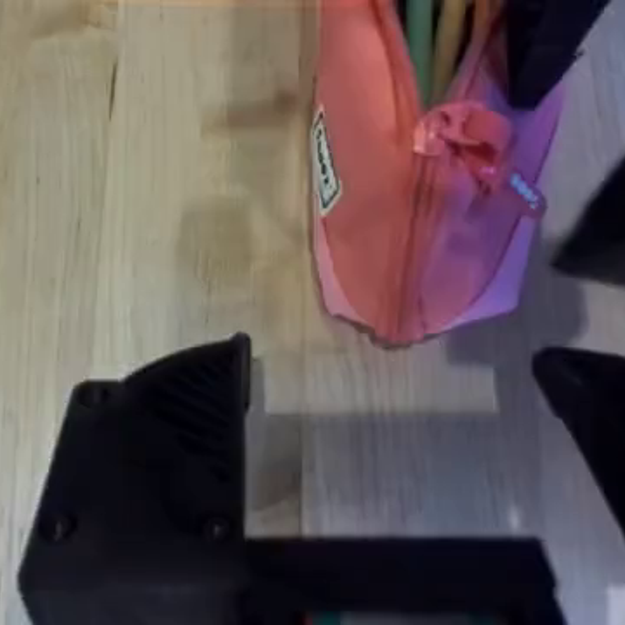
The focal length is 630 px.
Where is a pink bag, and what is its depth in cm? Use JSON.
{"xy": [427, 202], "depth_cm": 19.0}
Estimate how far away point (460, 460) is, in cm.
24.6
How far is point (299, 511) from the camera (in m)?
0.249
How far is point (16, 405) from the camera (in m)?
0.276
